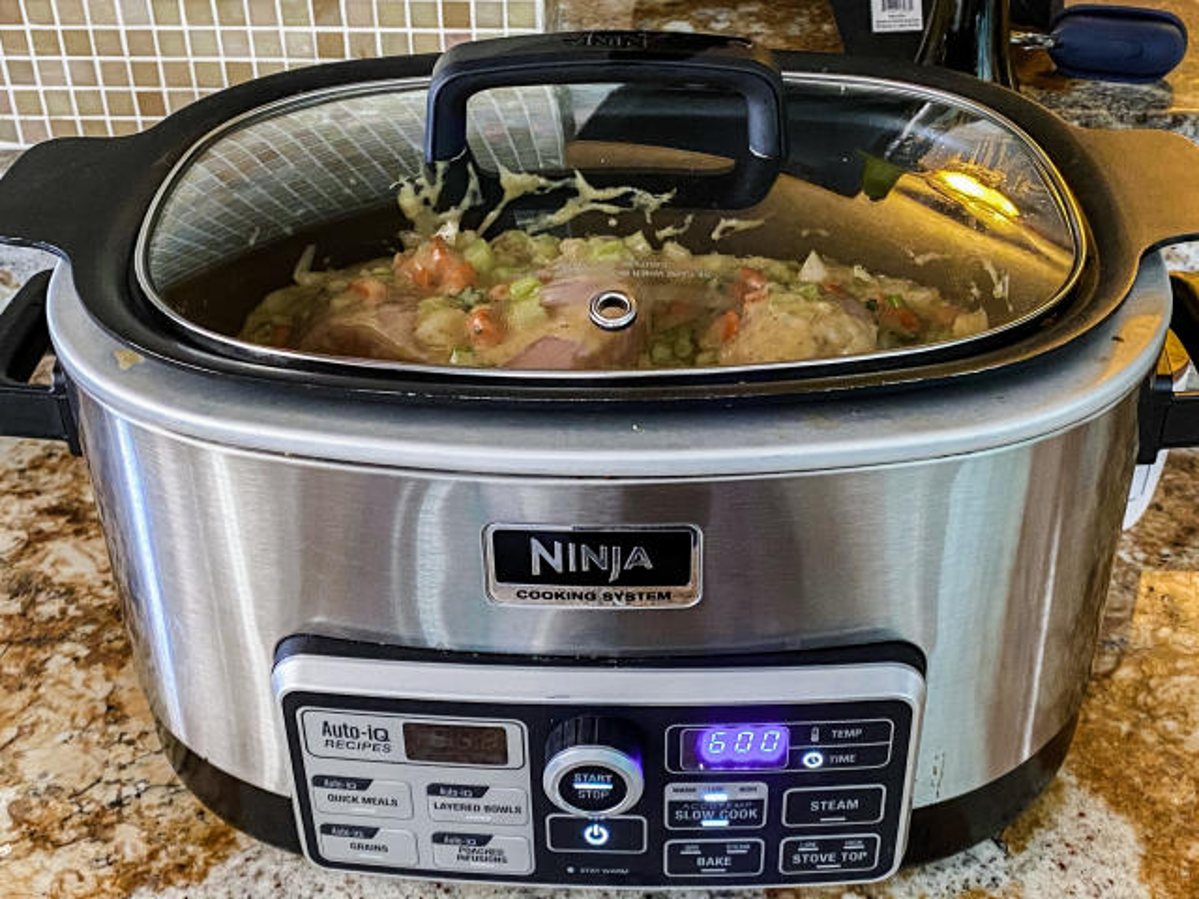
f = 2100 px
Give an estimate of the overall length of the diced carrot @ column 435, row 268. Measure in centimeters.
3.1
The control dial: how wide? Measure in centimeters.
3.5
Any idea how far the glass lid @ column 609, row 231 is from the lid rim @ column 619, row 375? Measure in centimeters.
14.0
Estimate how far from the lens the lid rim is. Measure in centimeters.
67.0
